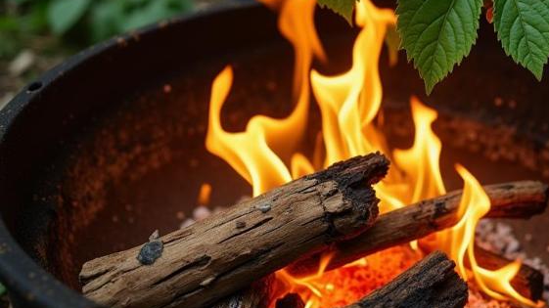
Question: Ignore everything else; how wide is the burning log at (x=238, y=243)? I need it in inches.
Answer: 1.6

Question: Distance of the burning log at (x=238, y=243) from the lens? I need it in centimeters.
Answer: 67.3

